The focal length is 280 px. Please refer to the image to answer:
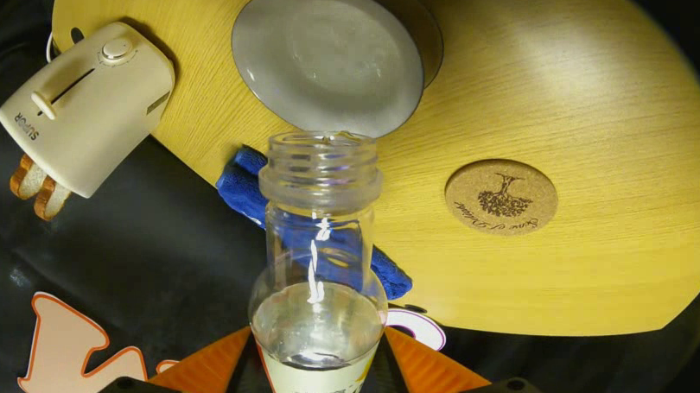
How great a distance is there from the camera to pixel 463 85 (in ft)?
0.481

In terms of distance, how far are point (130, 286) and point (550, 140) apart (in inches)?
21.54

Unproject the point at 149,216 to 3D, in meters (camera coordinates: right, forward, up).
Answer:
(-0.331, 0.370, -0.032)

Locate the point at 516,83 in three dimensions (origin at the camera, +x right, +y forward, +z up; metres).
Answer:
(0.098, 0.127, 0.076)

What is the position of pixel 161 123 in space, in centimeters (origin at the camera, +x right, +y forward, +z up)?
(-27.3, 32.6, 13.0)

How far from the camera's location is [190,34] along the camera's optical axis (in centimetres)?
17.5

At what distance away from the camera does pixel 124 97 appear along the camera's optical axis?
16.7 cm

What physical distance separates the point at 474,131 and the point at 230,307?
48.7 cm

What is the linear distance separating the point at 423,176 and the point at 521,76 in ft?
0.425

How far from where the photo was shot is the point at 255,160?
0.288 m

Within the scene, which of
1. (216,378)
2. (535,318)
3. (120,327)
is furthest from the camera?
(535,318)

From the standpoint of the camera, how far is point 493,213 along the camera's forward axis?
222 mm

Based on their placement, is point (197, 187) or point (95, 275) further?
point (197, 187)

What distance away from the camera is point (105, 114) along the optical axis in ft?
0.514

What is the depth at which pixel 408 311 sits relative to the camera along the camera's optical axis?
58.7cm

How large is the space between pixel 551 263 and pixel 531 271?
0.038 metres

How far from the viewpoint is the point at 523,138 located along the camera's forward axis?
0.154 m

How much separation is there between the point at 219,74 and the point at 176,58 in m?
0.061

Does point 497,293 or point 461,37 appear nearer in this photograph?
point 461,37

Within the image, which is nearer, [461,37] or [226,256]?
[461,37]

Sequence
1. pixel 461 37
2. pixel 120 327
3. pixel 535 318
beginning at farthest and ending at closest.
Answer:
pixel 535 318 > pixel 120 327 > pixel 461 37

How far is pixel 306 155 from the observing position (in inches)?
3.11

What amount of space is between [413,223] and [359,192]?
0.233 meters
